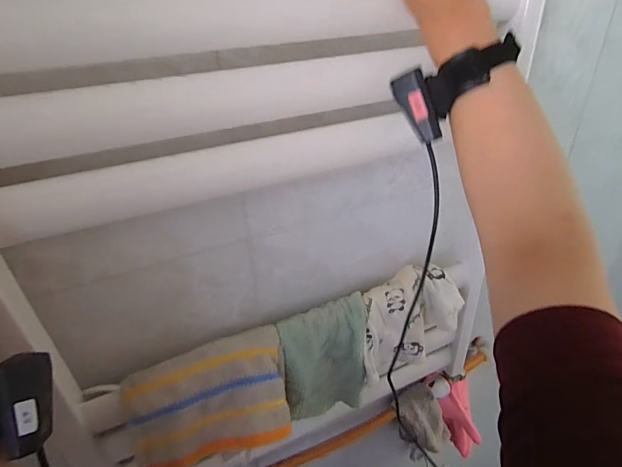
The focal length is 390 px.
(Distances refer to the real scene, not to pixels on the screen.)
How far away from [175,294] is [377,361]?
0.991 feet

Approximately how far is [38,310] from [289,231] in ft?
0.949

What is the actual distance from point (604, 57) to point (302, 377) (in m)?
0.666

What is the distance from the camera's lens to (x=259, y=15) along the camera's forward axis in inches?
14.00

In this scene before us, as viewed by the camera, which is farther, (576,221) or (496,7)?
(496,7)

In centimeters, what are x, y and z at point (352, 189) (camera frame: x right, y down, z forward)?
(5.6, -5.9, 52.4)

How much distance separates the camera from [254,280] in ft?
1.735

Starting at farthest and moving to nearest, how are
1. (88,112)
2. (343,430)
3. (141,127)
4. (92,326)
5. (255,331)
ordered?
1. (343,430)
2. (255,331)
3. (92,326)
4. (141,127)
5. (88,112)

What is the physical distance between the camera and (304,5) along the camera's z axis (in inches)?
14.07

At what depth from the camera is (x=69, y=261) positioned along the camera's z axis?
40.7 cm

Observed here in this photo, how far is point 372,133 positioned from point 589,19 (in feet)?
1.224

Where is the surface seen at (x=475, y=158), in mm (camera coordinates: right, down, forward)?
(144, -65, 338)

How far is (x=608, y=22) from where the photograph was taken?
57.3 centimetres

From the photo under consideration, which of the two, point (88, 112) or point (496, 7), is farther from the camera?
point (496, 7)

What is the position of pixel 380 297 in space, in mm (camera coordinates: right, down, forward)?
(101, 92, 556)

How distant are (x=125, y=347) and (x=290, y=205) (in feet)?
0.877

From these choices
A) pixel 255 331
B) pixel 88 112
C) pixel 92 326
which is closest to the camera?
pixel 88 112

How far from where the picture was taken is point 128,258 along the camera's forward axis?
1.441 feet

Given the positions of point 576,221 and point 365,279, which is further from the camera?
point 365,279

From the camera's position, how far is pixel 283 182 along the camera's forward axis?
473 millimetres

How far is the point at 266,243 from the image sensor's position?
1.674ft

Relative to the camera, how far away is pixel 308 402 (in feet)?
1.778

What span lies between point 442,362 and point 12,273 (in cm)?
62.2
